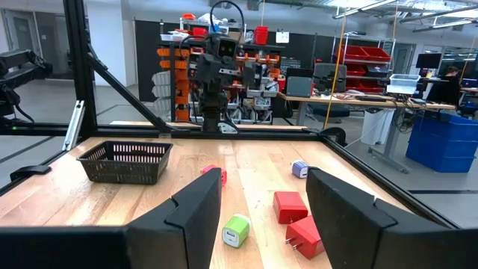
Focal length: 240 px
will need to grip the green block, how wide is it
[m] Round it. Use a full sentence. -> The green block is roughly 0.04 meters across.
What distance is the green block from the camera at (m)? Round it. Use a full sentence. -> The range from the camera to the green block is 0.33 meters.
